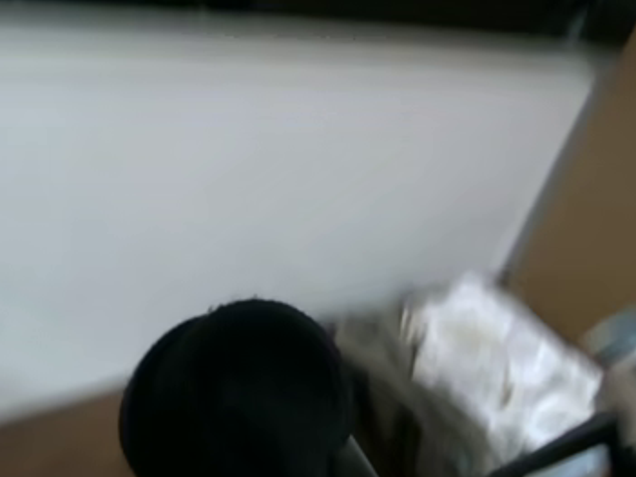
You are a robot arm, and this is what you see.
The spot at x=53, y=349 sits 56.0 centimeters from the camera.
In the real scene, the spot at x=89, y=4 and the spot at x=38, y=267 are separated by 22.3 centimeters, point to point.
The distance between the lens and the spot at x=38, y=267 is 49.8 centimeters.
The distance between the lens and the spot at x=258, y=176 is 58.1 centimeters.
Measured in 3D, the distance from the spot at x=258, y=176 to the spot at x=270, y=20 is 14.9 centimeters.
Along the camera's viewing axis, the spot at x=89, y=4 is 41.5 centimeters out.
In the depth comparison of the spot at x=100, y=167 and the spot at x=401, y=260, the closer one is the spot at x=100, y=167.
From where the picture was taken, the spot at x=270, y=20 is about 50.3 centimeters away.
